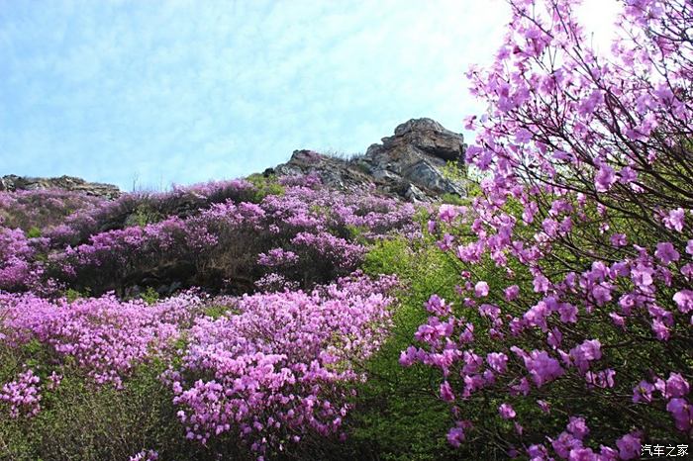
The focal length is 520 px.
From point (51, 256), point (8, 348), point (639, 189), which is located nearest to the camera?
point (639, 189)

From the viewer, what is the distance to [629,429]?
237 centimetres

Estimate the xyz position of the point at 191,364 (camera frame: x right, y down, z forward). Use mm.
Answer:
(-1458, 1262, 4926)

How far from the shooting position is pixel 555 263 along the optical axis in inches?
125

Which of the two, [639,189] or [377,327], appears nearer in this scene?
[639,189]

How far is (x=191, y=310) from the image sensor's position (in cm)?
799

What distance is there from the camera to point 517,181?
9.21 feet

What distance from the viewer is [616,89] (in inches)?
111

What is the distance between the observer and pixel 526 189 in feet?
9.68

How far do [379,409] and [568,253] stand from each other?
167 centimetres

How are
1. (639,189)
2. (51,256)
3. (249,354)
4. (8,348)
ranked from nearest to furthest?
(639,189)
(249,354)
(8,348)
(51,256)

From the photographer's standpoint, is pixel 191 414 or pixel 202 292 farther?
pixel 202 292

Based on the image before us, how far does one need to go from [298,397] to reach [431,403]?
110 centimetres

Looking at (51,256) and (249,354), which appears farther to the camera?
(51,256)

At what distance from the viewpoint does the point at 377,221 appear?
1323 centimetres

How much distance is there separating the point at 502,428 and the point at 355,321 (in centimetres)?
249

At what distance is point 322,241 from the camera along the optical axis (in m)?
10.8

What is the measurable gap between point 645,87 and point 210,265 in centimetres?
892

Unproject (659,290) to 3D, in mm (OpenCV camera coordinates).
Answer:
(1356, 259, 2266)

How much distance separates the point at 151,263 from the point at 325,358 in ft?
25.9

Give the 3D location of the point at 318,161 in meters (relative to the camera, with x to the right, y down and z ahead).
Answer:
(-1.13, -2.76, 21.02)

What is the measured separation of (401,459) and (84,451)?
8.70 feet

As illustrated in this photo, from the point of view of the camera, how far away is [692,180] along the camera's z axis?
232 cm
